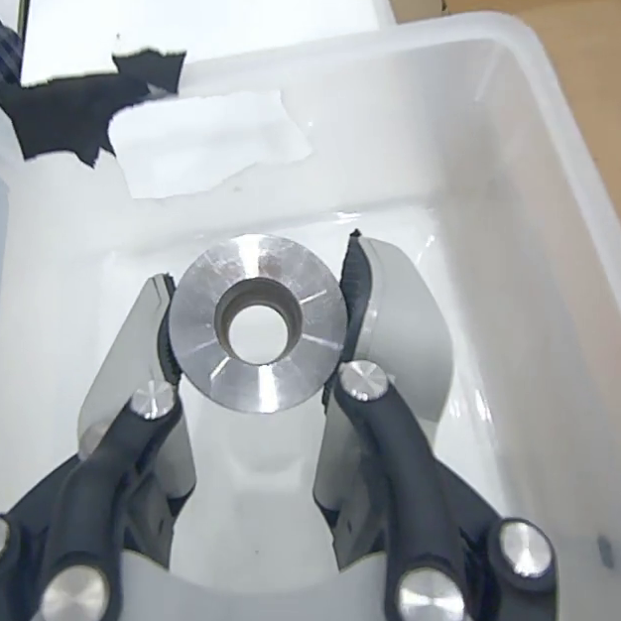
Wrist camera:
[request] Would a left-to-right scan of this photo reach the white label located at (x=208, y=142) before the tape located at (x=67, y=114)?
[reply] no
[request] A curtain drawn sideways across the camera's view hides the white label located at (x=208, y=142) sooner than the tape located at (x=67, y=114). Was it drawn from the left or right?
[reply] right
